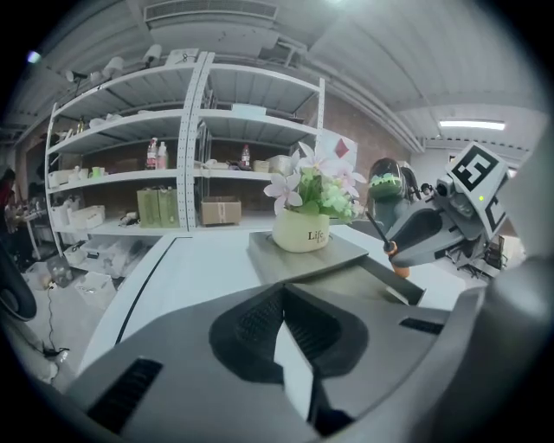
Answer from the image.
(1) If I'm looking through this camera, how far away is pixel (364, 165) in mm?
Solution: 1796 millimetres
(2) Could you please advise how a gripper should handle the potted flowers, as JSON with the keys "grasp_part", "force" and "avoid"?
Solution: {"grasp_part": "the sides of the pot", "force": "gentle but firm", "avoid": "squeezing the petals or tipping the pot"}
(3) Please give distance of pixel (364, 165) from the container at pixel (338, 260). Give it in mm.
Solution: 2255 millimetres
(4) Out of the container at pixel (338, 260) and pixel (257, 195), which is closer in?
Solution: the container at pixel (338, 260)
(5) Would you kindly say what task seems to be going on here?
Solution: Grippers seem to be working around a small box with an open drawer on a table, perhaps to open or close the drawer.
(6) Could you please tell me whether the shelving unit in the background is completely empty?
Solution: No, there are various items on its shelves.
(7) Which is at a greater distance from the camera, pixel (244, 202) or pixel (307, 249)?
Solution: pixel (244, 202)
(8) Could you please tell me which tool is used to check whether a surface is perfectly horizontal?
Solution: A spirit level
